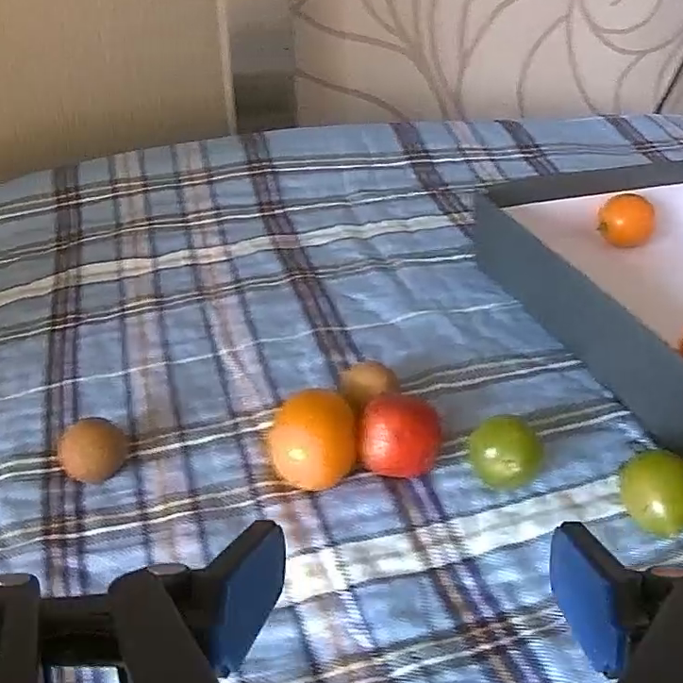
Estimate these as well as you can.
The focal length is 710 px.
From the camera's view, which of right or left makes the statement 'the orange near (x=313, y=438) lies to the ___ of the lime near (x=658, y=485)' untrue?
Answer:
right
If the camera swivels sideways, in which direction, left or right, does the lime near (x=658, y=485) get centred before it is lost?
Answer:
right
